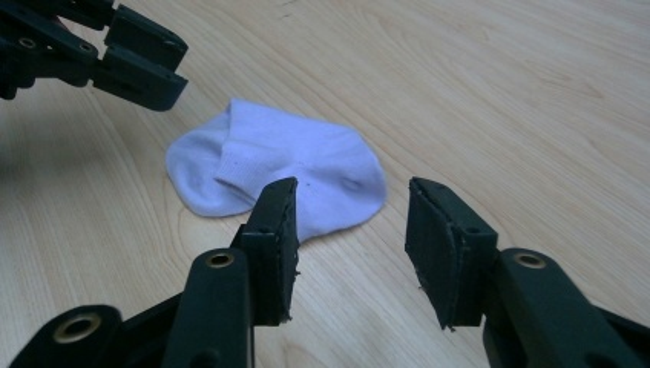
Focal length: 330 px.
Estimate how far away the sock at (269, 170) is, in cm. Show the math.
Actual size ≈ 14.2 cm
Edge pixels: (170, 144), (383, 200)
Apparent size = sqrt((383 - 170)^2 + (200 - 144)^2) = 220 px
Distance = focal length * actual size / apparent size = 330 * 14.2 / 220 = 21.3 cm
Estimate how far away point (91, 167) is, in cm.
21.3
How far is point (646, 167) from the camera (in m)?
0.205
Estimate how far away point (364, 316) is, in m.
0.157
